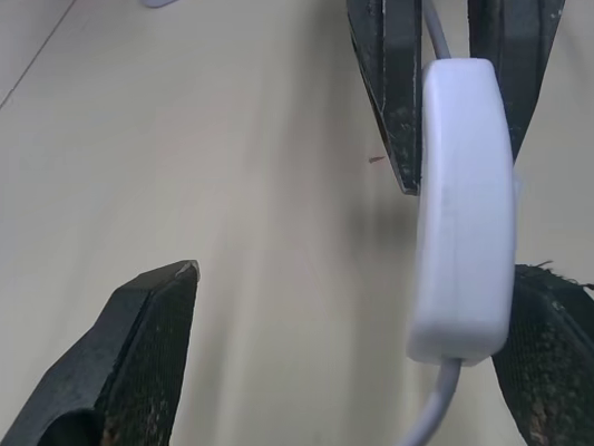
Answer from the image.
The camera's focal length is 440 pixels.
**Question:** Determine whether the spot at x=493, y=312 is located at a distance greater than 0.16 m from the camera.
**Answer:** No.

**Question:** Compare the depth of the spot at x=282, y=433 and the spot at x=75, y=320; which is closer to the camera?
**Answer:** The spot at x=282, y=433.

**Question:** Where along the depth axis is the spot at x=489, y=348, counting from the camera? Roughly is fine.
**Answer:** Approx. 0.07 m.

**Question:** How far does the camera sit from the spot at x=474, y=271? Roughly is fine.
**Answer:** Approx. 0.07 m.

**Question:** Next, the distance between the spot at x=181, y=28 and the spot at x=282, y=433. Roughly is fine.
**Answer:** Approx. 0.24 m.

